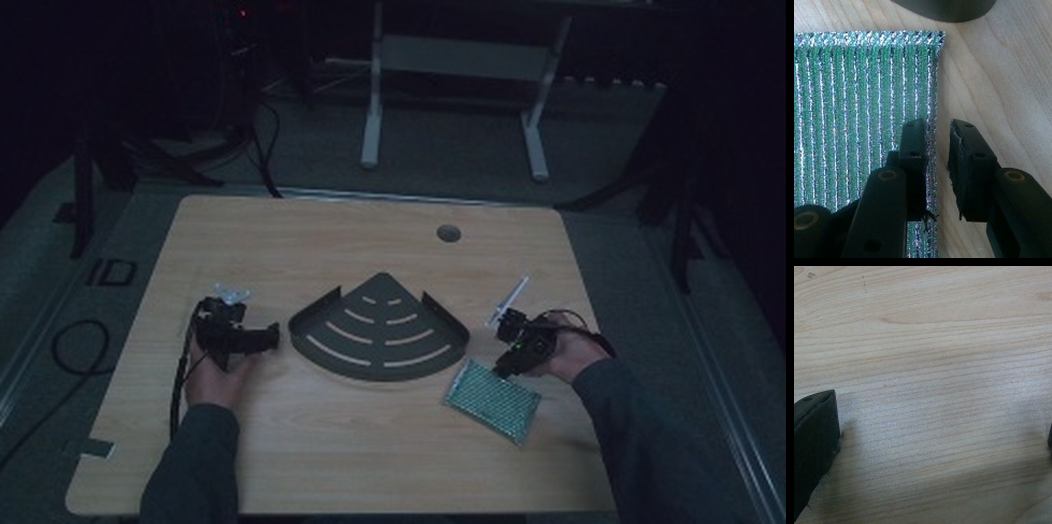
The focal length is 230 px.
Input: is the spot at pixel (831, 144) further away than 200 mm from cam
Output: no
Input: is the spot at pixel (933, 71) further away than 300 mm from cam
Output: no
Input: is the spot at pixel (850, 21) further away than 210 mm from cam
Output: no
Input: is the spot at pixel (910, 29) further away than 200 mm from cam
Output: no
